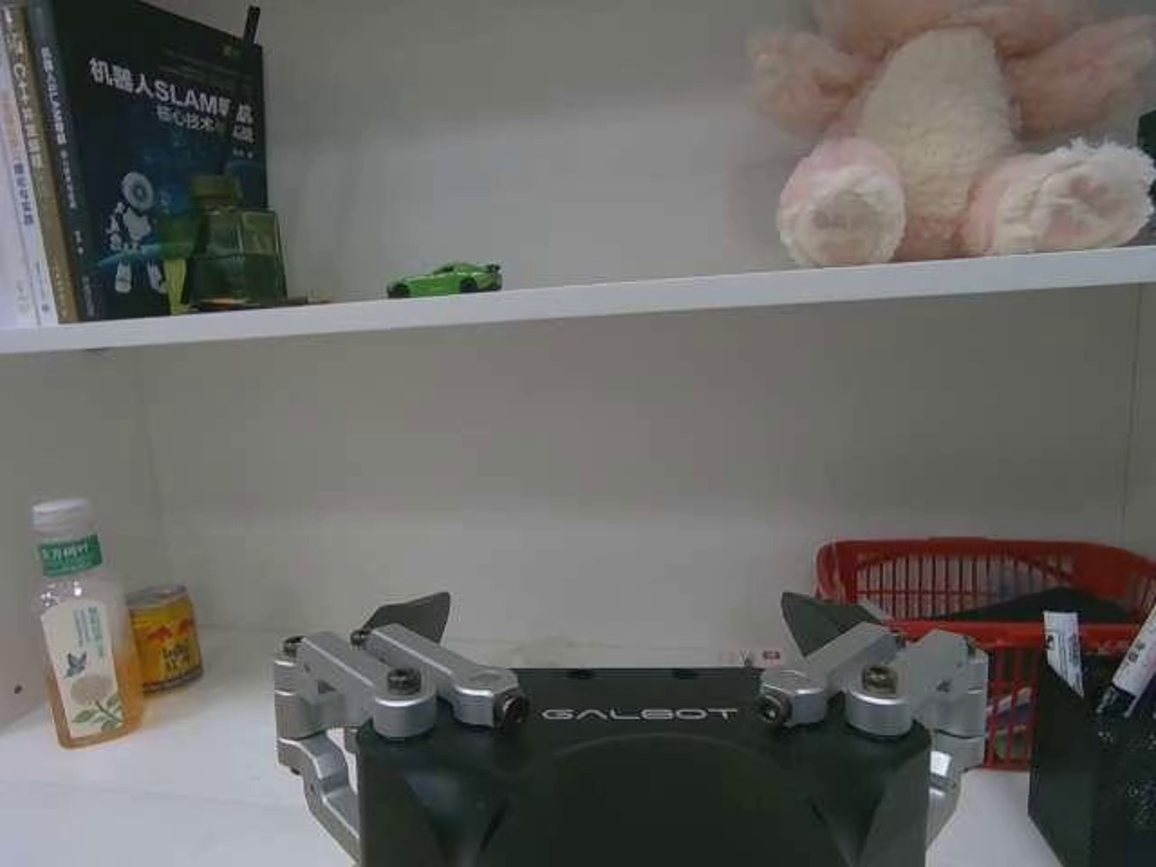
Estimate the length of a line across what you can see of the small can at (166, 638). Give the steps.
Real size ≈ 9.4 cm
Edge pixels: (157, 588), (175, 686)
Size in the image = sqrt((175 - 157)^2 + (686 - 588)^2) = 100 px
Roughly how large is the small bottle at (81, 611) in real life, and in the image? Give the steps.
Real size ≈ 20.7 cm
Edge pixels: (64, 501), (103, 741)
Size in the image = sqrt((103 - 64)^2 + (741 - 501)^2) = 243 px
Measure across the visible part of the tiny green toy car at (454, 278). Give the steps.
Real size ≈ 7.8 cm
Edge pixels: (391, 284), (501, 274)
Size in the image = sqrt((501 - 391)^2 + (284 - 274)^2) = 110 px
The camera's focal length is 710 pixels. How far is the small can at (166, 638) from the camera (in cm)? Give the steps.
Distance = focal length * real size / size in the image = 710 * 9.4 / 100 = 66.7 cm
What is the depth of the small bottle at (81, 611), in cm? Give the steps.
Distance = focal length * real size / size in the image = 710 * 20.7 / 243 = 60.5 cm
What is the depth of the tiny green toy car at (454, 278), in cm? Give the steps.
Distance = focal length * real size / size in the image = 710 * 7.8 / 110 = 50.3 cm
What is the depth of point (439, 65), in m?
0.647
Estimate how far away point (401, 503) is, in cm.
73.9
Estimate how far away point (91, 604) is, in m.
0.579
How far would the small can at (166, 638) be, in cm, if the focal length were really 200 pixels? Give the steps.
Distance = focal length * real size / size in the image = 200 * 9.4 / 100 = 18.8 cm
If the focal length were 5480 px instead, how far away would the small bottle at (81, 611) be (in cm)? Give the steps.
Distance = focal length * real size / size in the image = 5480 * 20.7 / 243 = 466.8 cm
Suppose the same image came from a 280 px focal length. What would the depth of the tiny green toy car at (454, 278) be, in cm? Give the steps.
Distance = focal length * real size / size in the image = 280 * 7.8 / 110 = 19.9 cm
